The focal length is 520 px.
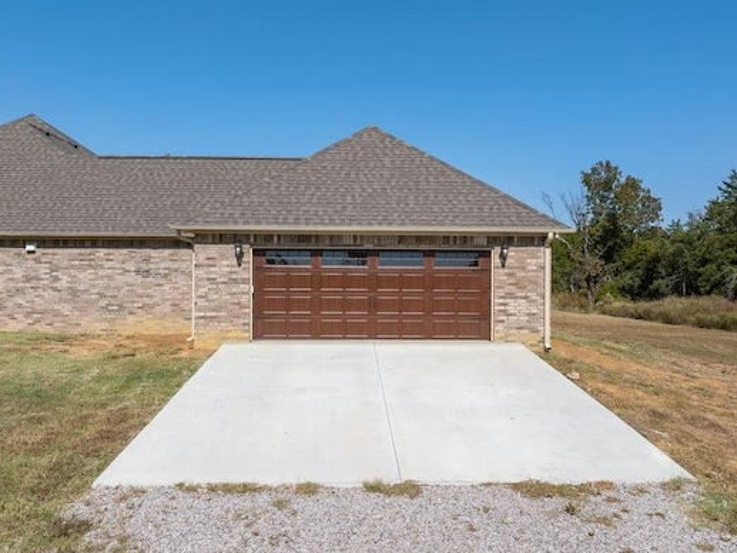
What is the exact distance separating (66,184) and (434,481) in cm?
1477

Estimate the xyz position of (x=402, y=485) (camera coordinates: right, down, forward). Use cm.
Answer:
(34, 206, 513)

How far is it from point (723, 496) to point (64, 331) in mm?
14418

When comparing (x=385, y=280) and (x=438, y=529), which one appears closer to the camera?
(x=438, y=529)

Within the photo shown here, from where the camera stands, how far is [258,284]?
39.7 ft

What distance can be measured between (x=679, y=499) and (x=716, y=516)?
0.38 m

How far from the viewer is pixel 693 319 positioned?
24.0m

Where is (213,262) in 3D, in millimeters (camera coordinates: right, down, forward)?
(-3592, -323, 11970)

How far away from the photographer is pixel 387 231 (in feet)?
38.7

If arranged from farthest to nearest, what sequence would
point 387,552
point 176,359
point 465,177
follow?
point 465,177
point 176,359
point 387,552

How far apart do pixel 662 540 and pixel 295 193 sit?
33.9 ft

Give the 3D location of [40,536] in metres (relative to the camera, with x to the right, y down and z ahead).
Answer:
(-2.62, 2.08, 4.18)

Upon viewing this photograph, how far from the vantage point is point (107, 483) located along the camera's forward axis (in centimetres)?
514

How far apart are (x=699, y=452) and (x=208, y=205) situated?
11.7 metres

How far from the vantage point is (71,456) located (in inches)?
228

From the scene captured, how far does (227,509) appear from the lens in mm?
4663

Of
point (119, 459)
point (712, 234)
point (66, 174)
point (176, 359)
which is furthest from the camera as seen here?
point (712, 234)

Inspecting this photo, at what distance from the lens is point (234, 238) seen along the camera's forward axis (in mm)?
11920

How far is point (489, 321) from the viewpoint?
12.2 meters

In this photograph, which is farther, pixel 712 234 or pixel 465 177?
pixel 712 234

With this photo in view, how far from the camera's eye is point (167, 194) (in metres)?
15.4

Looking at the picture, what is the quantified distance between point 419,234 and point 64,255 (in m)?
9.39

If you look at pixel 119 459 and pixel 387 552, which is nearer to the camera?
pixel 387 552
